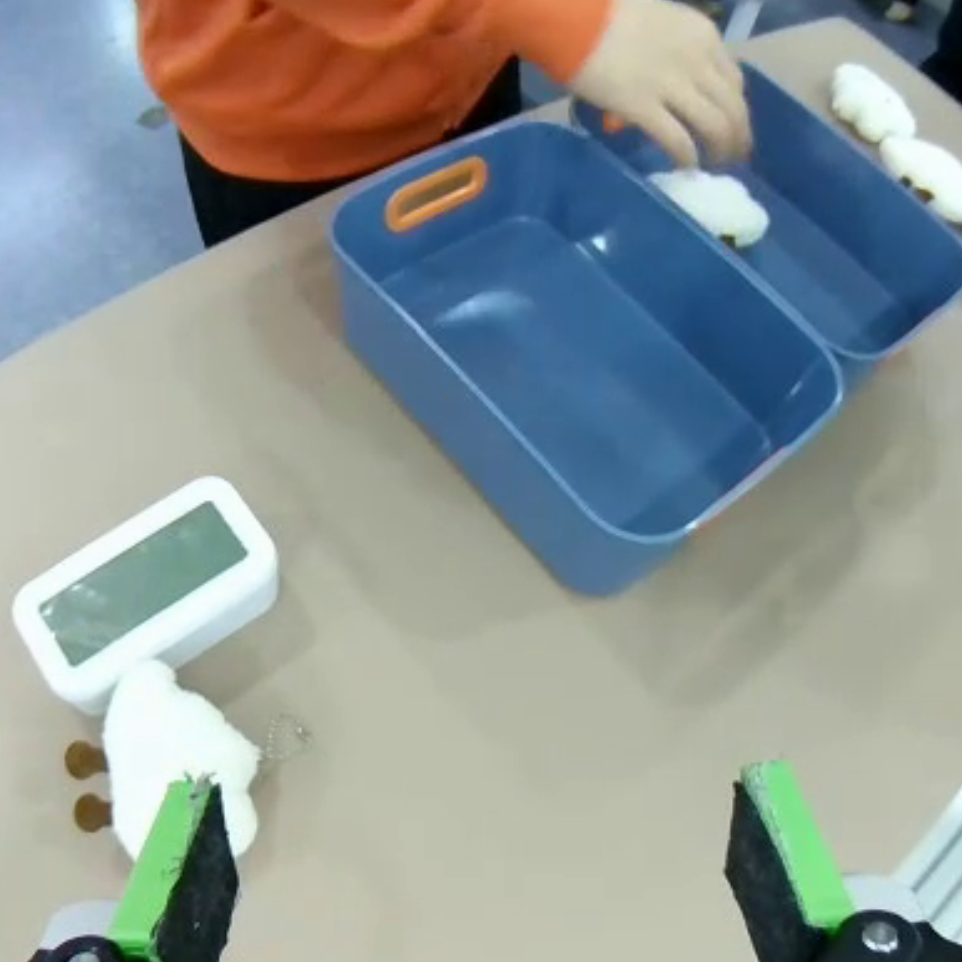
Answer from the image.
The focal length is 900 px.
(1) how wide would u say the blue basket at pixel (579, 347) is
Solution: Roughly 29.1 centimetres
(2) closest to cam between the plush toy at pixel (165, 738) and the blue basket at pixel (579, 347)?
Solution: The plush toy
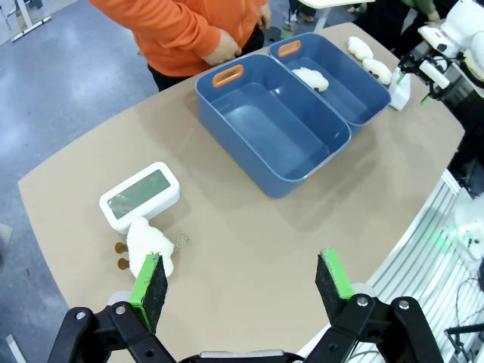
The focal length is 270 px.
(3) closest to cam between the plush toy at pixel (145, 240) and the blue basket at pixel (268, 119)?
Solution: The plush toy
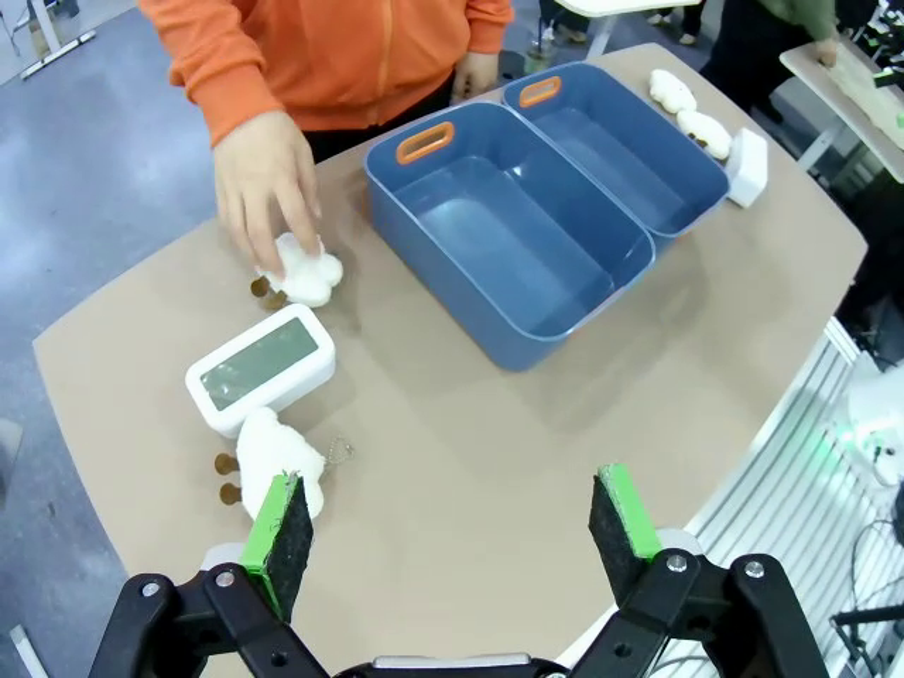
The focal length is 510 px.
(4) closest to cam between the plush toy at pixel (271, 448) and the blue basket at pixel (513, 239)?
Solution: The plush toy
